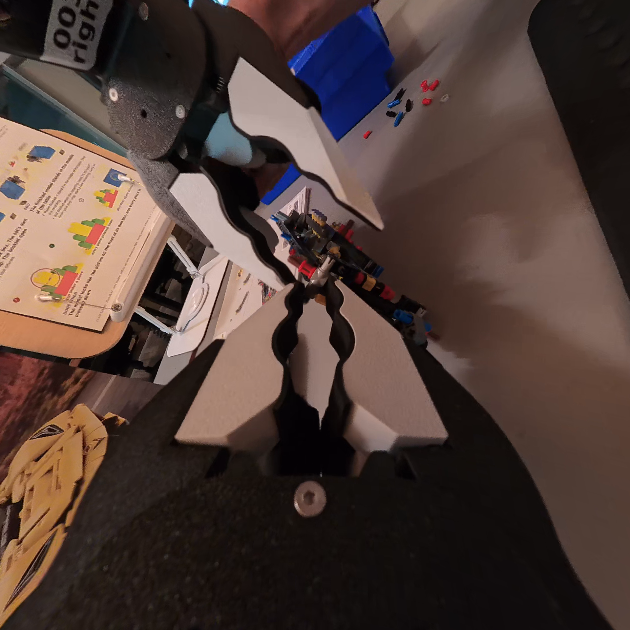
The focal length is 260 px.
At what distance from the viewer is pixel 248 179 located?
178 mm

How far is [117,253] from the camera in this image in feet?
1.324

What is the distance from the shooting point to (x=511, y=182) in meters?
0.189

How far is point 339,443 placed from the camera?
19.8 cm

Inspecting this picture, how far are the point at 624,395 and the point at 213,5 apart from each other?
25.1 centimetres

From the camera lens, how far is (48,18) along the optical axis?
0.333 feet

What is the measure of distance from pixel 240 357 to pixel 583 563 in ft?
0.520

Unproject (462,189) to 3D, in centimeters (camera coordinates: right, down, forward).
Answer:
(12.0, -10.3, 21.6)

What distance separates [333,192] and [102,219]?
451 millimetres

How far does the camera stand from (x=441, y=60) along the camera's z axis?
306 millimetres

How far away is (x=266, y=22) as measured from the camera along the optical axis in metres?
0.164

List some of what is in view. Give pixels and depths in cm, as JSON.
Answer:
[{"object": "blue bin", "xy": [341, 75], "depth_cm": 33.6}, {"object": "clipboard", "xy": [68, 231], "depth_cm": 38.9}, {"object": "grey table", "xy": [512, 272], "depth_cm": 16.6}]

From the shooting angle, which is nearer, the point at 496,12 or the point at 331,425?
the point at 331,425

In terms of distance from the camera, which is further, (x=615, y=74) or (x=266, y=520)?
(x=615, y=74)

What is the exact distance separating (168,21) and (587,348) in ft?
0.823

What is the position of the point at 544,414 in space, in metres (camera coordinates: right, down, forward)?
(0.113, 0.049, 0.131)

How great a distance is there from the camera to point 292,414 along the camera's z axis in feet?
0.759

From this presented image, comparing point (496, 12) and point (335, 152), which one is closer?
point (335, 152)
